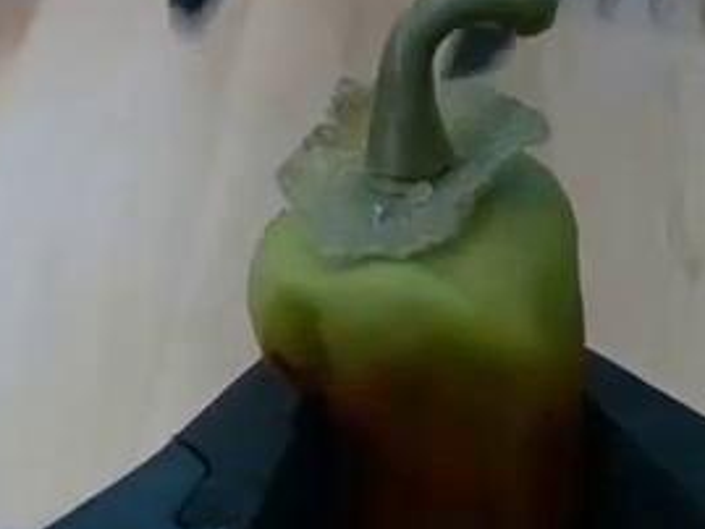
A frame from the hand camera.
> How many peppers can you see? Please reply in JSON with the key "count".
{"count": 1}
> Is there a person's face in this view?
No, there is no face in view.
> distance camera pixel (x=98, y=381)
291mm
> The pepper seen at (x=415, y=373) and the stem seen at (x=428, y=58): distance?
32mm
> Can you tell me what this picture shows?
A green and reddish bell pepper with a curved stem is seen up close between dark gripper jaws, above a pale wood-like surface.
